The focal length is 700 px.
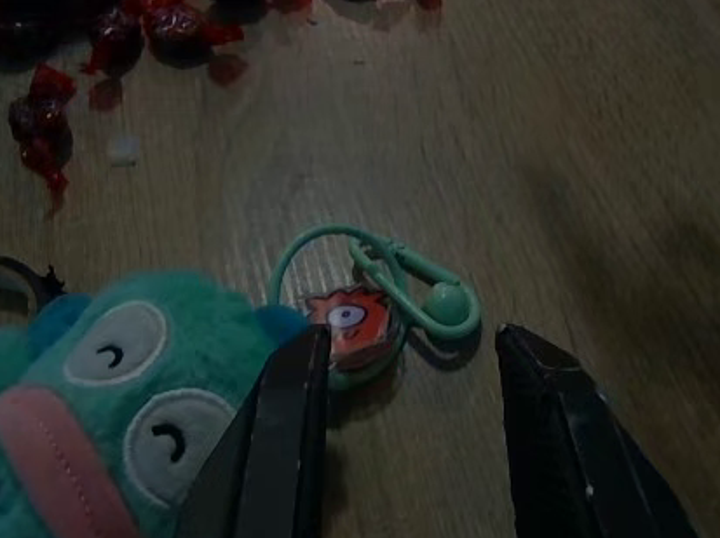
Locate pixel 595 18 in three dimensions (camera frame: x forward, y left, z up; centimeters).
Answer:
(25.8, -8.7, 9.3)

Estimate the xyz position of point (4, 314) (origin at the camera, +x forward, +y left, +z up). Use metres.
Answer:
(0.197, 0.099, -0.013)

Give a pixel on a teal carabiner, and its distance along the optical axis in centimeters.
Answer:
(401,291), 19.0 centimeters

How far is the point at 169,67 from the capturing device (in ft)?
0.83

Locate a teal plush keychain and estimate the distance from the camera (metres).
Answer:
[67, 439], 0.136 metres

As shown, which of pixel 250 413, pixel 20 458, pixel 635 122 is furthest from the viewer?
pixel 635 122

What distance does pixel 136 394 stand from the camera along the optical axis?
141 millimetres

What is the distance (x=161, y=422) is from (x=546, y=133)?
0.15 metres

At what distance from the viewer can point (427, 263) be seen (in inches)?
7.84

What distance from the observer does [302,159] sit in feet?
0.75

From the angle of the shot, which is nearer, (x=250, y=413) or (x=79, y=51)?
(x=250, y=413)

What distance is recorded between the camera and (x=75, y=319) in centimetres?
16.4

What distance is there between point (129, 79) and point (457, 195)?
0.12 metres

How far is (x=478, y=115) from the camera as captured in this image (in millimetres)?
234

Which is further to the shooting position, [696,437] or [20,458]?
[696,437]

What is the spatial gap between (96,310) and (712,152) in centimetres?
18.8

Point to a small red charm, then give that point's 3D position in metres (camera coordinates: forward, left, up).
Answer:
(354, 331), at (0.183, 0.001, -0.016)

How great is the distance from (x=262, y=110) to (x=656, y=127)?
0.13 metres

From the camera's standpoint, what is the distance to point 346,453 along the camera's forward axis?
0.18 metres

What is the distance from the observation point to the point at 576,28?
0.837 feet
